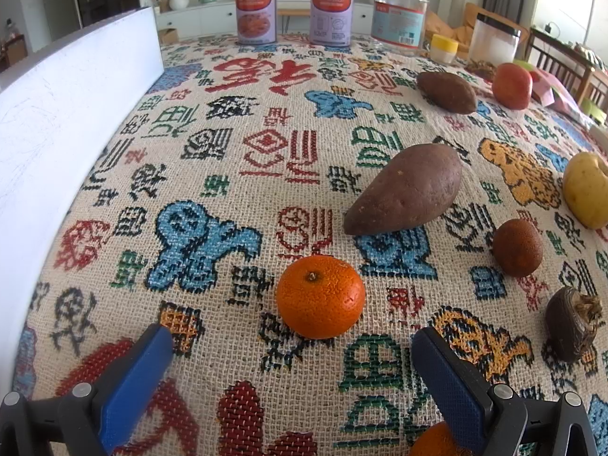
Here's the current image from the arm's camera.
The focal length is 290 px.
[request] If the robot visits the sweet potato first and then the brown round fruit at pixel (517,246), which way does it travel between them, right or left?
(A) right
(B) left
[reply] (A)
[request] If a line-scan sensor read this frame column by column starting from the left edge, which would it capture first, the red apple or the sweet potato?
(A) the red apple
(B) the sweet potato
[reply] (B)
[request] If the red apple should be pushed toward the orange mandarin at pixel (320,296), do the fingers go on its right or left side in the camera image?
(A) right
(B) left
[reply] (A)
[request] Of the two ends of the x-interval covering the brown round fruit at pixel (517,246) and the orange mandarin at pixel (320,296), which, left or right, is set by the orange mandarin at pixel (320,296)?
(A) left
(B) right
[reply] (A)
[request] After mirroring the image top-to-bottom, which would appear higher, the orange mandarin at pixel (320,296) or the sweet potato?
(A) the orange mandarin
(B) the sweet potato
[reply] (A)
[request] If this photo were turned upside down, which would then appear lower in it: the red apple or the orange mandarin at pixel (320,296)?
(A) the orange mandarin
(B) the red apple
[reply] (B)
